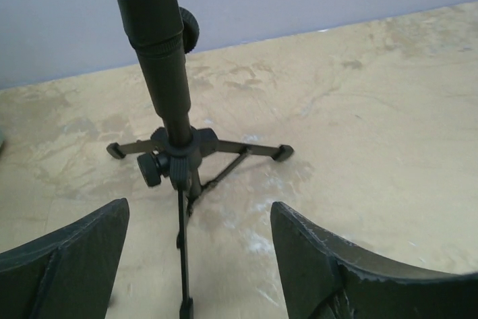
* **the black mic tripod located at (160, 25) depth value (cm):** 10.4
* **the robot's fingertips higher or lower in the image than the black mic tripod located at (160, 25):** lower
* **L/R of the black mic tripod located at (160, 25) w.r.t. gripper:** left
